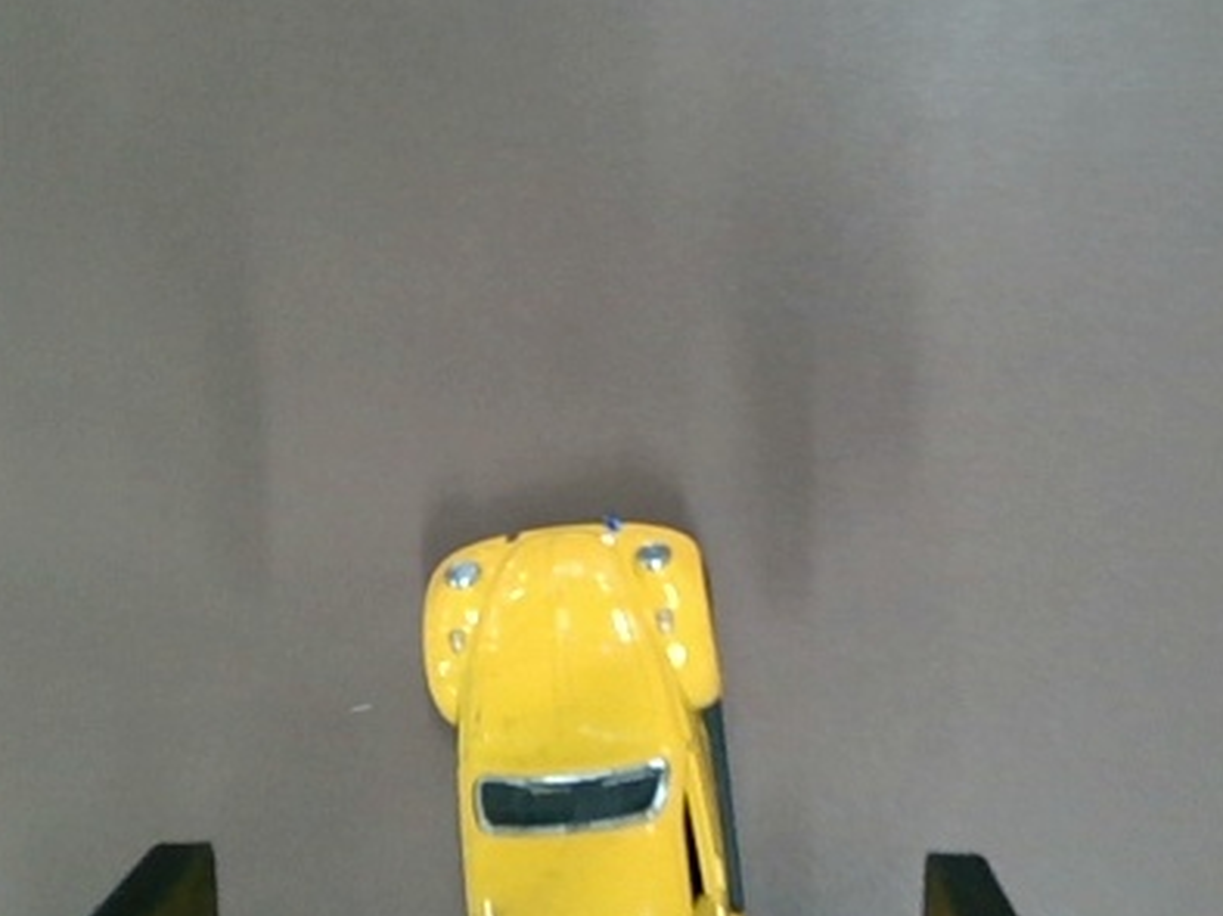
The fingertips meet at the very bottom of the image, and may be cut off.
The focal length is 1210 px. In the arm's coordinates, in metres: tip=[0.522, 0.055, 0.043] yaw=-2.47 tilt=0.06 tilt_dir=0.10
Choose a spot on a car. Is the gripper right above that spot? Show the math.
Car: pixel (572, 659)
Going straight down, the gripper lands at: (590, 834)
Offset right in the picture ≈ -0.004 m
Offset up in the picture ≈ 0.025 m
Picture right, in the arm's axes = (cos(yaw), sin(yaw)) = (cos(-2.47), sin(-2.47)) = (-0.783, -0.622)
Picture up, in the arm's axes = (-sin(yaw), cos(yaw)) = (0.622, -0.783)
Move = offset right × picture right + offset up × picture up = -0.004 × (-0.783, -0.622) + 0.025 × (0.622, -0.783) = (0.019, -0.017) m
Target = tip + move = (0.522, 0.055) + (0.019, -0.017) = (0.541, 0.038) m
Length of the move = √(0.019² + (-0.017)²) = 0.025 m
Lined up (within 0.02 m)? 0.025 ≥ 0.02, so no
